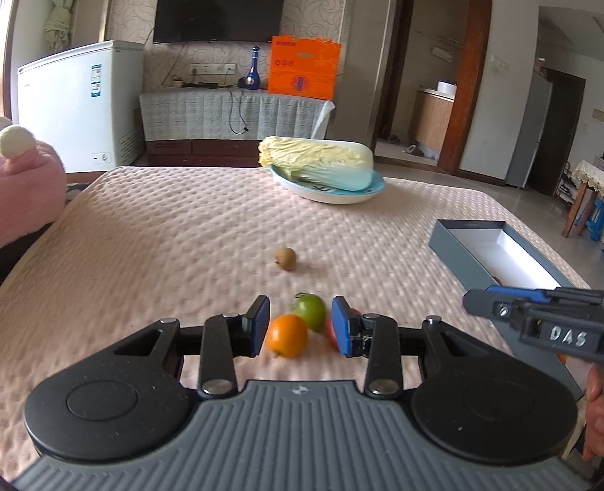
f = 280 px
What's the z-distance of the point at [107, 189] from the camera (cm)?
Approximately 39.3 centimetres.

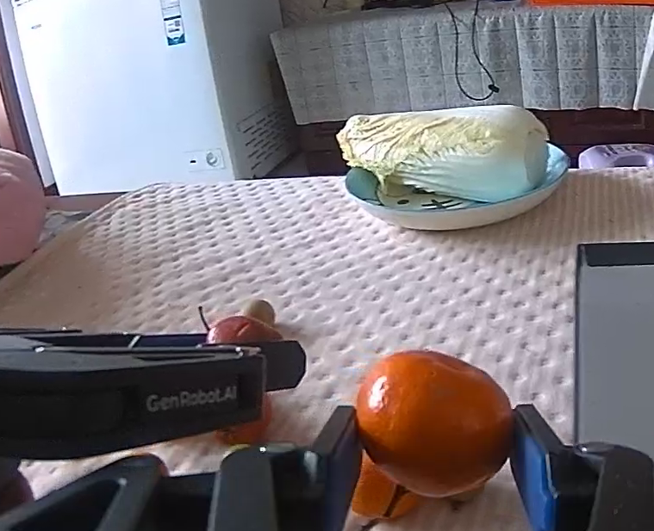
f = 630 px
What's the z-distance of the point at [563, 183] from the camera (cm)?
Approximately 55.5 centimetres.

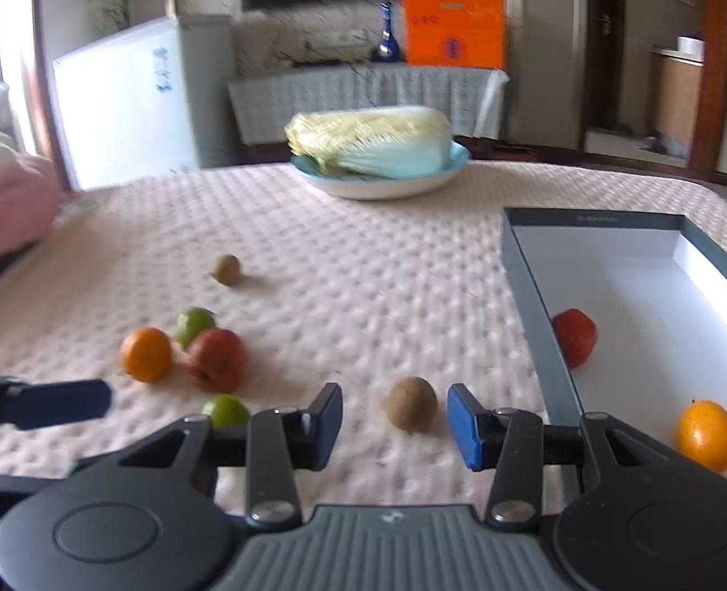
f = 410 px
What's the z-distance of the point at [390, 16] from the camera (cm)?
Approximately 159.5 centimetres.

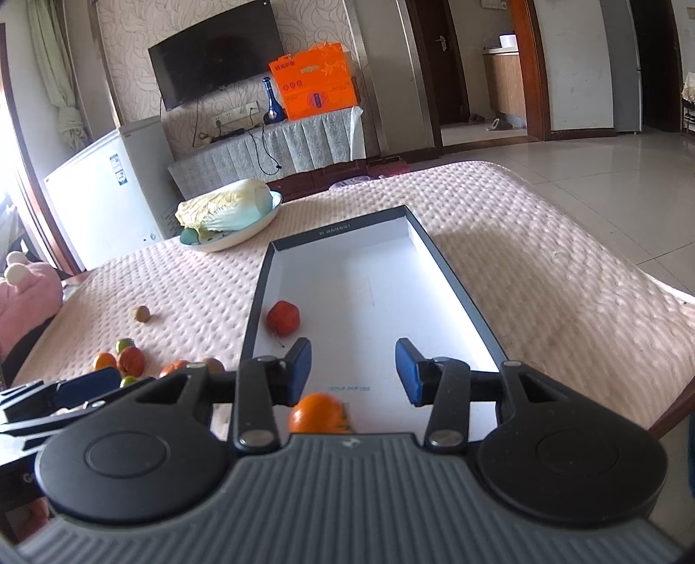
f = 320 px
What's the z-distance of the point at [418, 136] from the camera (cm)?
Approximately 208.6 centimetres.

